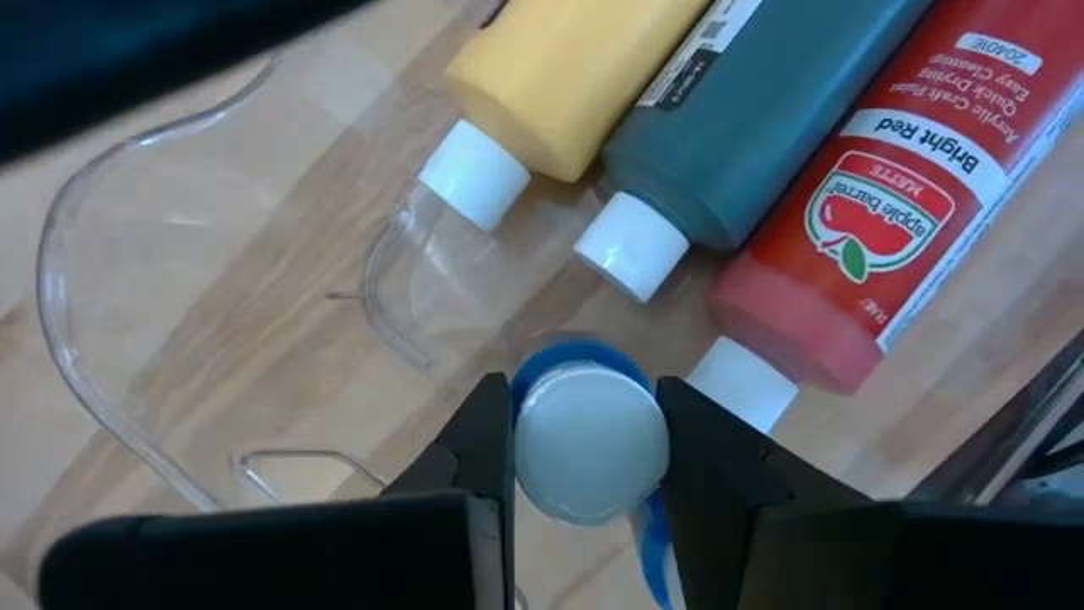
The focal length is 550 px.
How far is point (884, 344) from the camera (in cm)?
14.2
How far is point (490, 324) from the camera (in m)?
0.195
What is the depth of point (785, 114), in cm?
14.3
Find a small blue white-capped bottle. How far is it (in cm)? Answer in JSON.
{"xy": [583, 444], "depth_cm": 9.1}
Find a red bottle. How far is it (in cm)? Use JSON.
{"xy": [881, 214], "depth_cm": 13.8}
